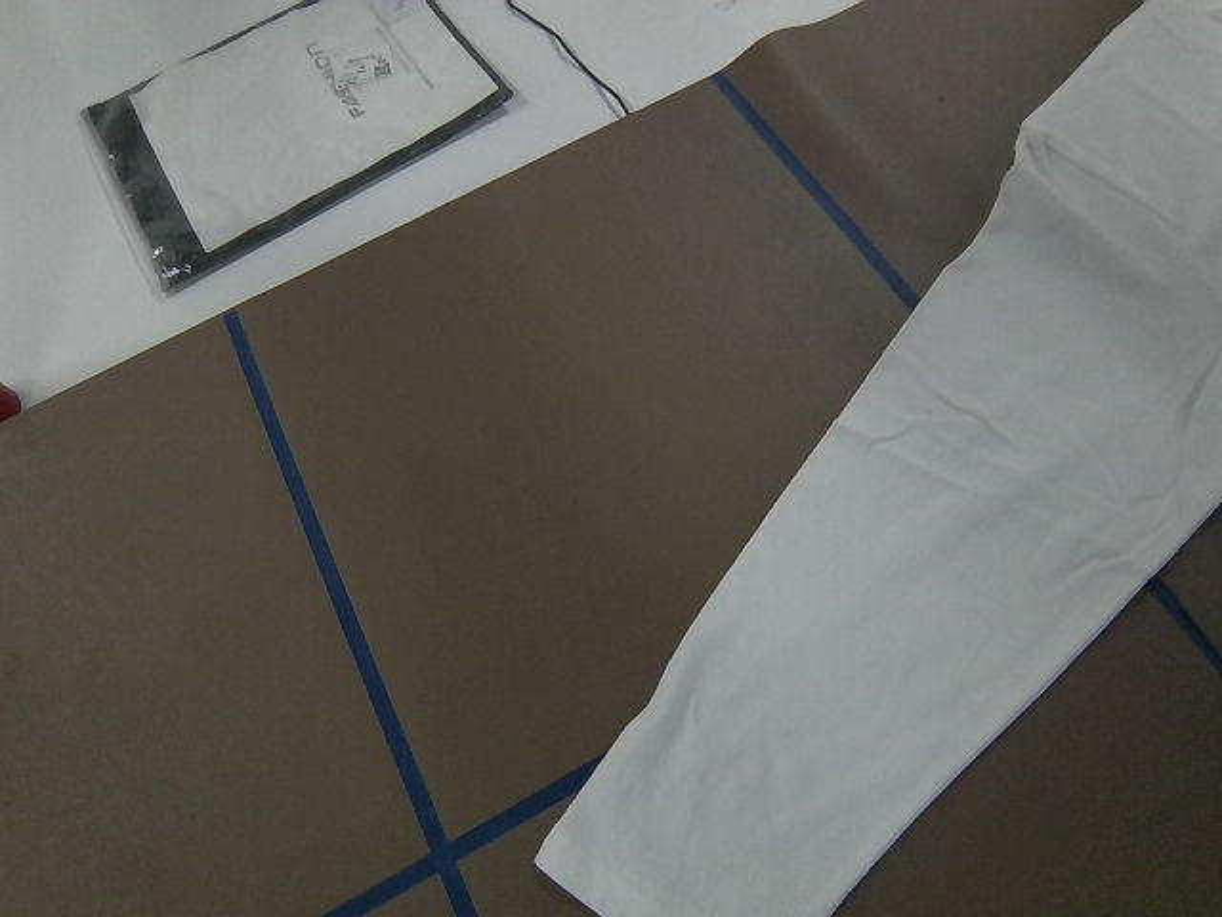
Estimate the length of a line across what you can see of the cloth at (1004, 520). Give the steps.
True size ≈ 18.2 cm
Edge pixels: (844, 413), (1124, 601)
Size in the image = √((1124 − 844)² + (601 − 413)²) = 337 px
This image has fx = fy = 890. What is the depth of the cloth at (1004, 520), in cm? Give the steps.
Distance = focal length × true size ÷ size in the image = 890 × 18.2 ÷ 337 = 48.1 cm
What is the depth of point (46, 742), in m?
0.510
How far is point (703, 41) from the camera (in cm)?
84.0
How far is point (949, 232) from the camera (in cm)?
59.1
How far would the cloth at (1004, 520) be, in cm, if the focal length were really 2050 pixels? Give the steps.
Distance = focal length × true size ÷ size in the image = 2050 × 18.2 ÷ 337 = 110.7 cm
